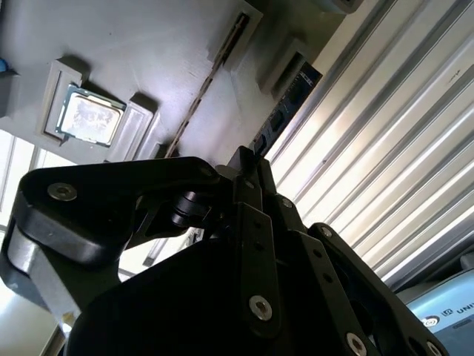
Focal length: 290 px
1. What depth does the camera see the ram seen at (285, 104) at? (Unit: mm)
139 mm
